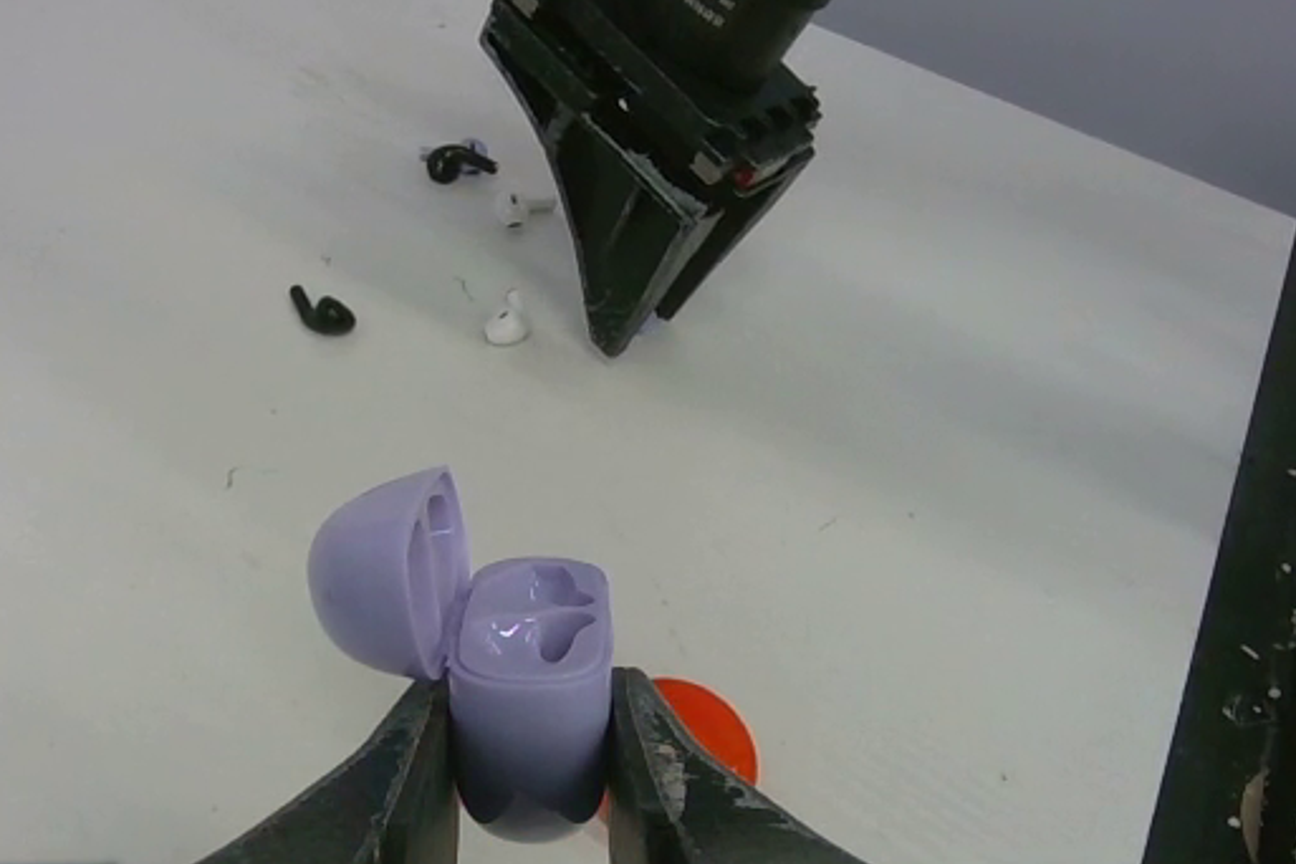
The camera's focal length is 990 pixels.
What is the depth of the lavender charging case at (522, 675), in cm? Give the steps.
Actual size ≈ 4.6 cm
Opposite edges: (374, 488), (602, 777)
Size in pixels = √((602 - 374)² + (777 - 488)²) = 368 px
Distance = focal length · actual size / size in pixels = 990 · 4.6 / 368 = 12.4 cm
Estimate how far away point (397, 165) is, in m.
0.46
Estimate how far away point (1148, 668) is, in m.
0.34
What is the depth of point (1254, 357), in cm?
45.7
